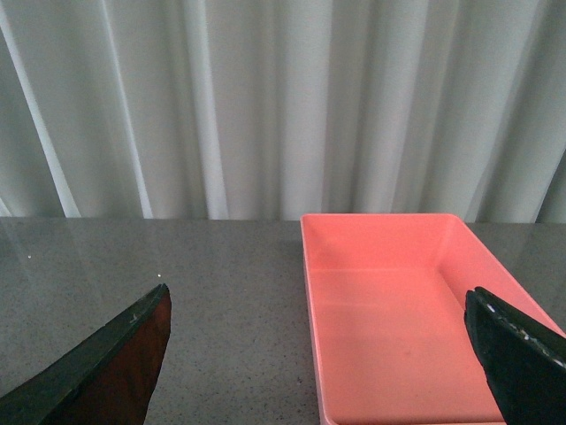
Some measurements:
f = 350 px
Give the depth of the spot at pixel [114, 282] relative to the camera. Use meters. 0.557 m
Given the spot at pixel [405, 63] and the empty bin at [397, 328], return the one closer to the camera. the empty bin at [397, 328]
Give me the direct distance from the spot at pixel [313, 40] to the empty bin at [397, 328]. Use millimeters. 453 mm
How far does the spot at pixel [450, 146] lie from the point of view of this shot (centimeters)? 66.6 cm
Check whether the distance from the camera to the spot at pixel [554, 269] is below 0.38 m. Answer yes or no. no
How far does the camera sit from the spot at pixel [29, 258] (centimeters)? 61.3 cm
